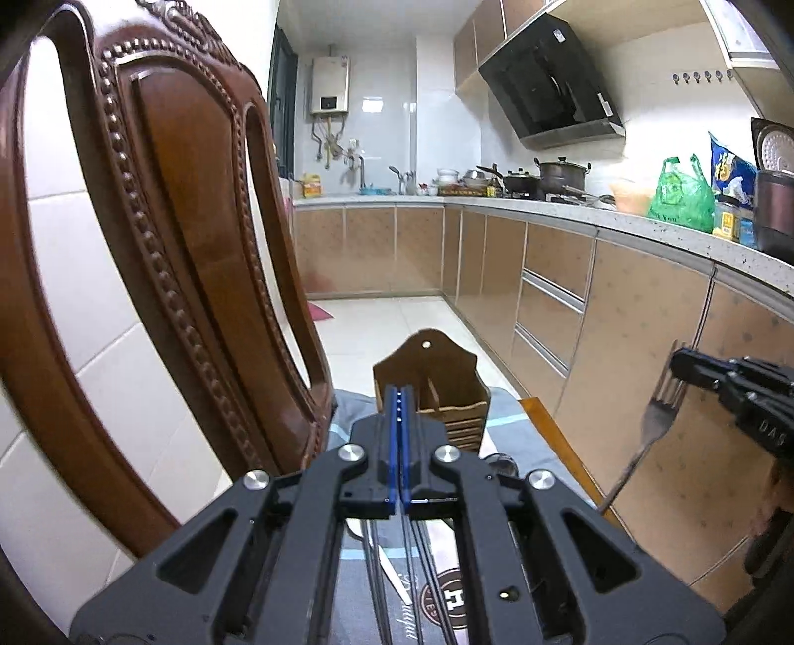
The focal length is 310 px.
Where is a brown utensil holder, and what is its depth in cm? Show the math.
Position in the image: (450, 393)
Opposite edges: (384, 359), (488, 408)
Size in pixels = √((488 - 384)² + (408 - 359)²) = 115 px
Actual size ≈ 15.0 cm
Distance from the camera = focal length · actual size / size in pixels = 310 · 15.0 / 115 = 40.4 cm
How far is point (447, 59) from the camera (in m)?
1.887
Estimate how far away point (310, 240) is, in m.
2.223
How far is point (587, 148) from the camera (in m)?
1.239
